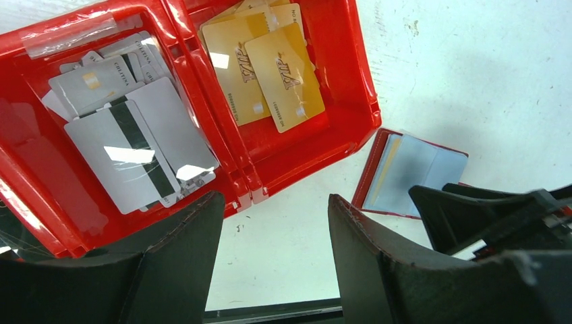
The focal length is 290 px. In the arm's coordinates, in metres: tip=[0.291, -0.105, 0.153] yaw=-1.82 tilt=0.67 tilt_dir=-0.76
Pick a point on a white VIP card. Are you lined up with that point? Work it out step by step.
White VIP card: pixel (110, 134)
Going straight down, the gripper lands at: (245, 163)
Gap right in the image ~ -0.093 m
Gap up in the image ~ 0.014 m
Image right, in the arm's axes = (cos(yaw), sin(yaw)) = (cos(-1.82), sin(-1.82)) = (-0.247, -0.969)
Image up, in the arm's axes = (-sin(yaw), cos(yaw)) = (0.969, -0.247)
Move = gap right * image right + gap up * image up = -0.093 * (-0.247, -0.969) + 0.014 * (0.969, -0.247) = (0.037, 0.087) m
Goal = tip + move = (0.291, -0.105) + (0.037, 0.087) = (0.328, -0.018) m
Distance to move = sqrt(0.037**2 + 0.087**2) = 0.095 m
Lined up (within 0.02 m)? 0.095 >= 0.02, so no
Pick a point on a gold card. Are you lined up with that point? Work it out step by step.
Gold card: pixel (276, 50)
Going straight down, the gripper lands at: (245, 163)
Gap right in the image ~ 0.046 m
Gap up in the image ~ 0.079 m
Image right, in the arm's axes = (cos(yaw), sin(yaw)) = (cos(-1.82), sin(-1.82)) = (-0.247, -0.969)
Image up, in the arm's axes = (-sin(yaw), cos(yaw)) = (0.969, -0.247)
Move = gap right * image right + gap up * image up = 0.046 * (-0.247, -0.969) + 0.079 * (0.969, -0.247) = (0.065, -0.064) m
Goal = tip + move = (0.291, -0.105) + (0.065, -0.064) = (0.356, -0.169) m
Distance to move = sqrt(0.065**2 + (-0.064)**2) = 0.091 m
Lined up (within 0.02 m)? 0.091 >= 0.02, so no
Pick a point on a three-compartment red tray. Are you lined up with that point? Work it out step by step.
Three-compartment red tray: pixel (52, 192)
Going straight down, the gripper lands at: (245, 163)
Gap right in the image ~ -0.121 m
Gap up in the image ~ -0.011 m
Image right, in the arm's axes = (cos(yaw), sin(yaw)) = (cos(-1.82), sin(-1.82)) = (-0.247, -0.969)
Image up, in the arm's axes = (-sin(yaw), cos(yaw)) = (0.969, -0.247)
Move = gap right * image right + gap up * image up = -0.121 * (-0.247, -0.969) + (-0.011) * (0.969, -0.247) = (0.019, 0.120) m
Goal = tip + move = (0.291, -0.105) + (0.019, 0.120) = (0.310, 0.015) m
Distance to move = sqrt(0.019**2 + 0.120**2) = 0.121 m
Lined up (within 0.02 m)? 0.121 >= 0.02, so no
